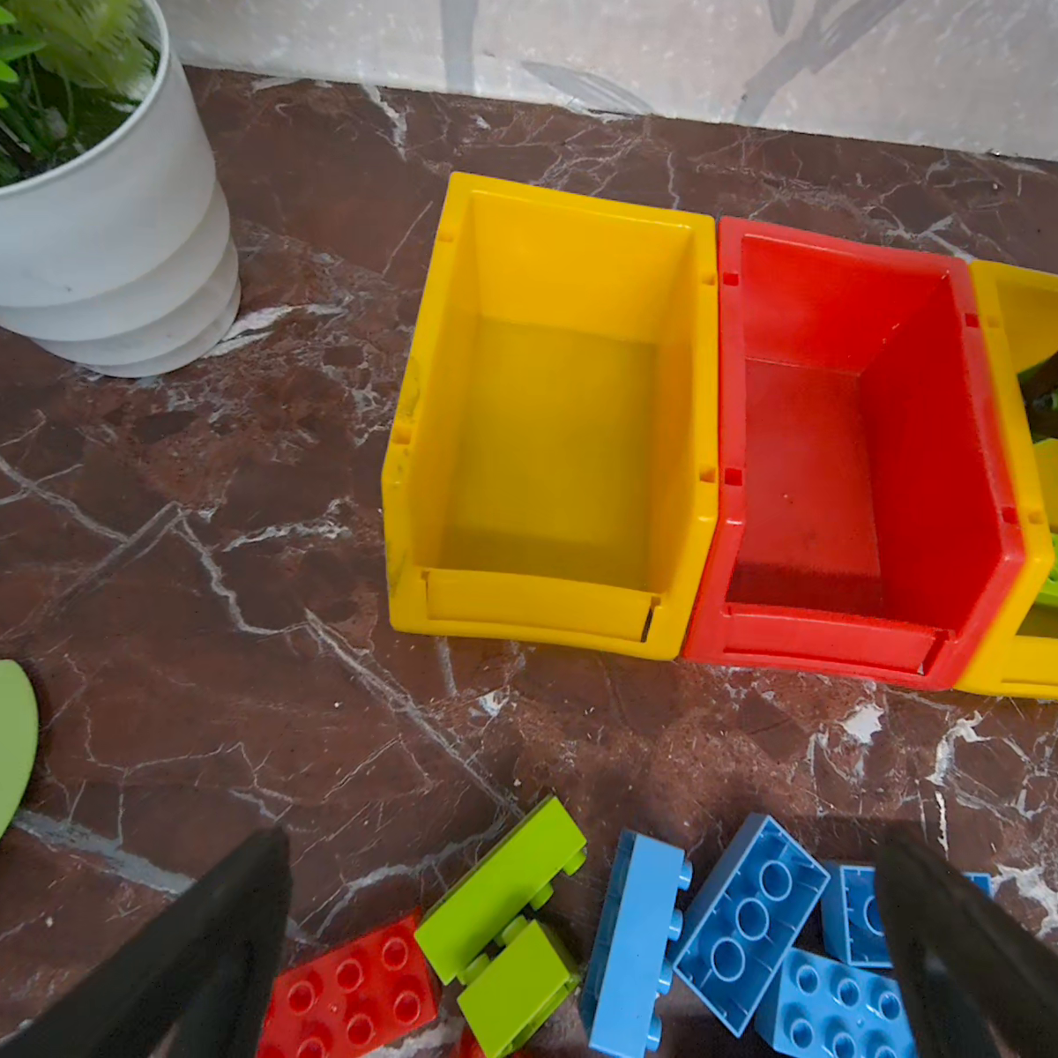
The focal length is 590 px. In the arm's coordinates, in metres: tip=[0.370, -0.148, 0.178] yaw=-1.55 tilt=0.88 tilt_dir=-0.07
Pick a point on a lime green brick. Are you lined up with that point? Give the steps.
Lime green brick: at (517, 989)
Spot straight below the gripper: (533, 831)
Offset right in the image ≈ -0.005 m
Offset up in the image ≈ -0.042 m
Image right, in the arm's axes = (cos(yaw), sin(yaw)) = (cos(-1.55), sin(-1.55)) = (0.021, -1.000)
Image up, in the arm's axes = (-sin(yaw), cos(yaw)) = (1.000, 0.021)
Move = offset right × image right + offset up × image up = -0.005 × (0.021, -1.000) + (-0.042) × (1.000, 0.021) = (-0.042, 0.004) m
Goal = tip + move = (0.370, -0.148) + (-0.042, 0.004) = (0.328, -0.144) m
Length of the move = √((-0.042)² + 0.004²) = 0.042 m
Lined up (within 0.02 m)? 0.042 ≥ 0.02, so no
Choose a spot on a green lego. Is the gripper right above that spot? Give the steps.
Green lego: at (510, 879)
Spot straight below the gripper: (533, 831)
Offset right in the image ≈ -0.007 m
Offset up in the image ≈ -0.015 m
Image right, in the arm's axes = (cos(yaw), sin(yaw)) = (cos(-1.55), sin(-1.55)) = (0.021, -1.000)
Image up, in the arm's axes = (-sin(yaw), cos(yaw)) = (1.000, 0.021)
Move = offset right × image right + offset up × image up = -0.007 × (0.021, -1.000) + (-0.015) × (1.000, 0.021) = (-0.015, 0.007) m
Goal = tip + move = (0.370, -0.148) + (-0.015, 0.007) = (0.355, -0.141) m
Length of the move = √((-0.015)² + 0.007²) = 0.017 m
Lined up (within 0.02 m)? 0.017 < 0.02, so yes
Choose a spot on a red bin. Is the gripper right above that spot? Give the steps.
Red bin: at (869, 548)
Spot straight below the gripper: (533, 831)
Offset right in the image ≈ 0.172 m
Offset up in the image ≈ 0.119 m
Image right, in the arm's axes = (cos(yaw), sin(yaw)) = (cos(-1.55), sin(-1.55)) = (0.021, -1.000)
Image up, in the arm's axes = (-sin(yaw), cos(yaw)) = (1.000, 0.021)
Move = offset right × image right + offset up × image up = 0.172 × (0.021, -1.000) + 0.119 × (1.000, 0.021) = (0.123, -0.170) m
Goal = tip + move = (0.370, -0.148) + (0.123, -0.170) = (0.493, -0.318) m
Length of the move = √(0.123² + (-0.170)²) = 0.210 m
Lined up (within 0.02 m)? 0.210 ≥ 0.02, so no
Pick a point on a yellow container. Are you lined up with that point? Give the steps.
Yellow container: at (552, 494)
Spot straight below the gripper: (533, 831)
Offset right in the image ≈ 0.008 m
Offset up in the image ≈ 0.141 m
Image right, in the arm's axes = (cos(yaw), sin(yaw)) = (cos(-1.55), sin(-1.55)) = (0.021, -1.000)
Image up, in the arm's axes = (-sin(yaw), cos(yaw)) = (1.000, 0.021)
Move = offset right × image right + offset up × image up = 0.008 × (0.021, -1.000) + 0.141 × (1.000, 0.021) = (0.141, -0.005) m
Goal = tip + move = (0.370, -0.148) + (0.141, -0.005) = (0.511, -0.153) m
Length of the move = √(0.141² + (-0.005)²) = 0.141 m
Lined up (within 0.02 m)? 0.141 ≥ 0.02, so no
